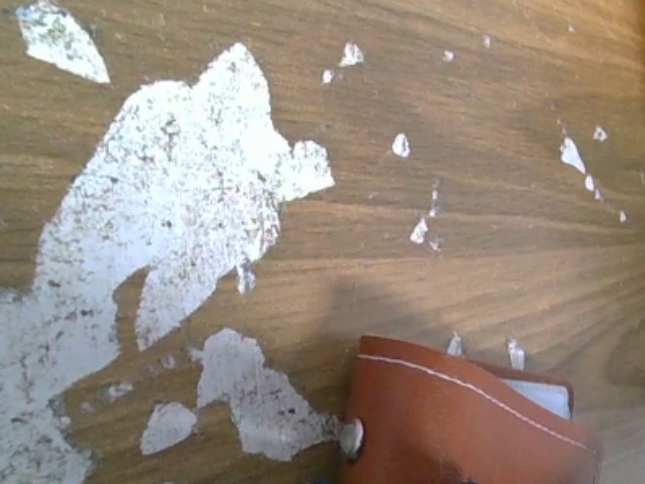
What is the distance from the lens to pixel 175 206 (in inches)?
3.33

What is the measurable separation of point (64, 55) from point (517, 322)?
104 millimetres

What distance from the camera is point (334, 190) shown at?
0.104 metres

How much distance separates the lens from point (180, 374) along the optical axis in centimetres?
8.3

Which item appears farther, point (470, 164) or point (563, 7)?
point (563, 7)

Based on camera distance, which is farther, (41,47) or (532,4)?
(532,4)

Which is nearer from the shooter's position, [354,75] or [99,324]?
[99,324]

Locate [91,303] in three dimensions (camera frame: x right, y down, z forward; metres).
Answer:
(-0.027, 0.007, 0.076)

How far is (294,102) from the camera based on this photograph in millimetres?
99

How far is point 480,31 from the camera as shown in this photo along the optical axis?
135mm

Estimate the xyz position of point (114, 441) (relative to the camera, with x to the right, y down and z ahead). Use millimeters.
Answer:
(-25, 24, 77)

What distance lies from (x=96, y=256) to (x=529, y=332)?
101 millimetres

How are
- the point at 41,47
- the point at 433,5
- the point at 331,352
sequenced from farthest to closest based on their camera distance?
the point at 433,5 → the point at 331,352 → the point at 41,47

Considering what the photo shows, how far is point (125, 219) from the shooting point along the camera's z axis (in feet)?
0.262

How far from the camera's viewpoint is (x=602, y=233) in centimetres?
17.1

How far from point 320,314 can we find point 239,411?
0.020 m

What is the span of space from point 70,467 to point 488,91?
4.21 inches

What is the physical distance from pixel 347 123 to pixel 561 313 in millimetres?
82

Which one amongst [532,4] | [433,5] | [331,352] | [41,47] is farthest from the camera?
[532,4]

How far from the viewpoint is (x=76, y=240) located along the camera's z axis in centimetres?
7.6

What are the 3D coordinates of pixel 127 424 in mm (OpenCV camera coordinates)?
(-24, 22, 78)

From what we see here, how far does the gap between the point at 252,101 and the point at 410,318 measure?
0.047m

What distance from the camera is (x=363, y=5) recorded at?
111 mm
